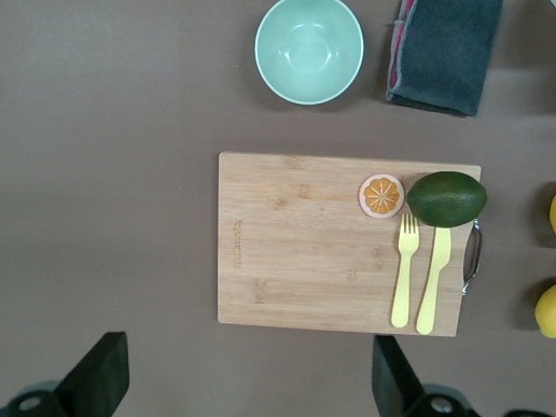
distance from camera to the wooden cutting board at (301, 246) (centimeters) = 55.1
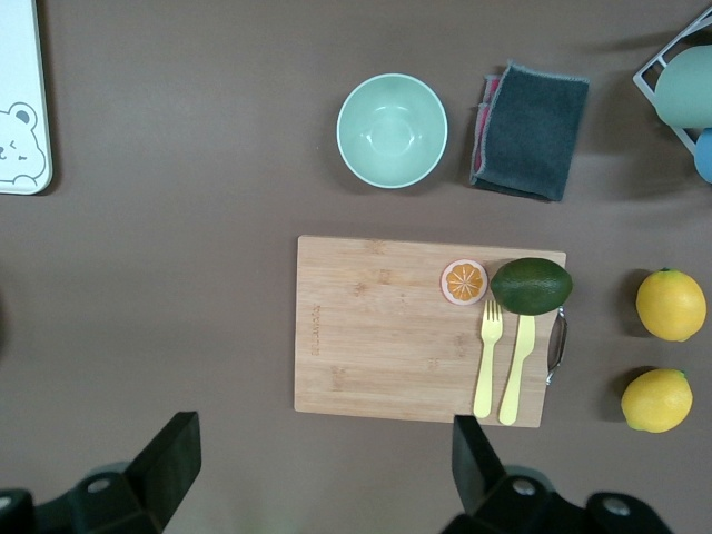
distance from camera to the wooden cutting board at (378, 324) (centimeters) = 54.9
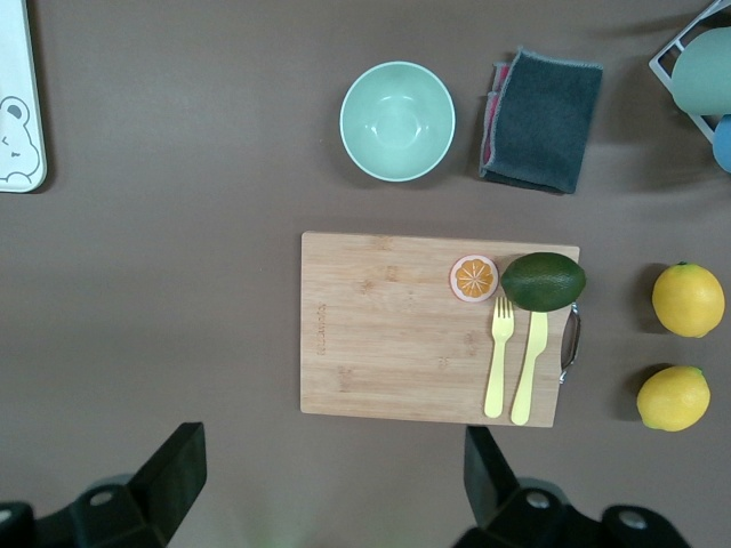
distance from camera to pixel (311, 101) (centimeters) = 50.9
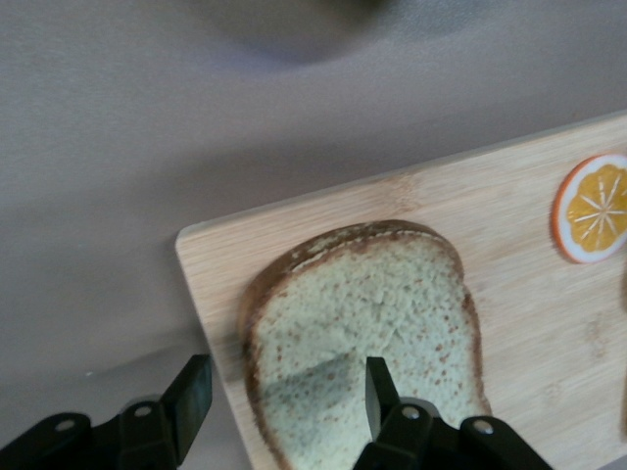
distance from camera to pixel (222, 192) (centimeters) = 16.2
